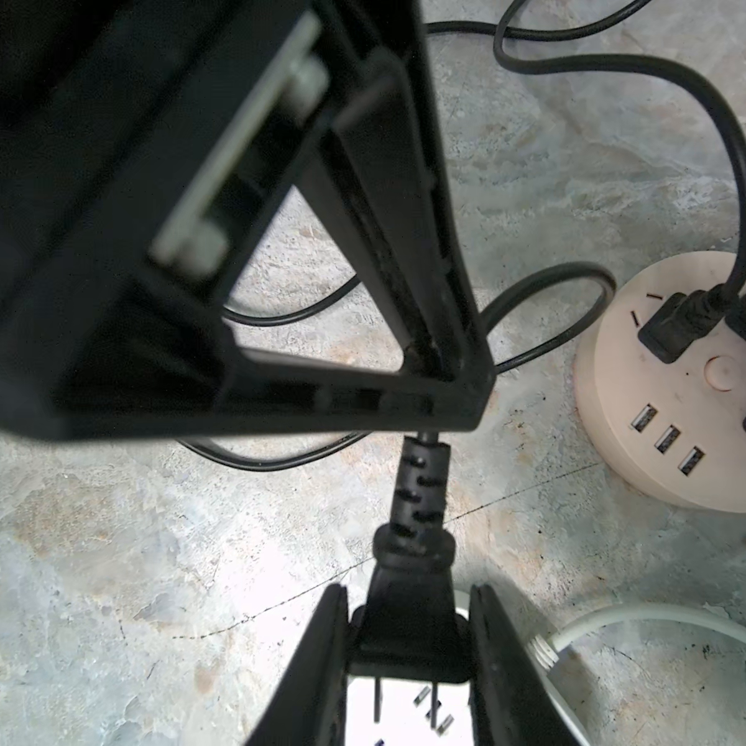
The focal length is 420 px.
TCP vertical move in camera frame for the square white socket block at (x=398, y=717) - Down.
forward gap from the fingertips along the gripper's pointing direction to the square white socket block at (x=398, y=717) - 3 cm.
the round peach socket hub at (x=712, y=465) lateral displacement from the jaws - Right 13 cm.
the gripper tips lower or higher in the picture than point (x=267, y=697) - Higher.
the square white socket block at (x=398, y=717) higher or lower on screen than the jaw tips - Lower.
